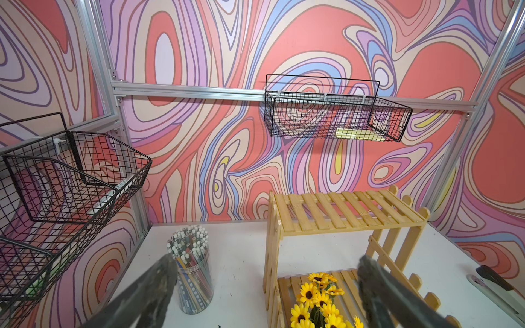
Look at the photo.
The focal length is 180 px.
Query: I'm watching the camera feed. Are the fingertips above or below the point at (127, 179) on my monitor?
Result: Below.
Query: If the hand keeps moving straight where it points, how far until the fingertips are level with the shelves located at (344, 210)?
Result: Around 214 millimeters.
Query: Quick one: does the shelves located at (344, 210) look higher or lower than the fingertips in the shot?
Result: Higher.
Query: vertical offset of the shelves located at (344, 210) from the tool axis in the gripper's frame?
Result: 151 millimeters down.
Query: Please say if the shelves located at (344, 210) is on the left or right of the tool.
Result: Right.
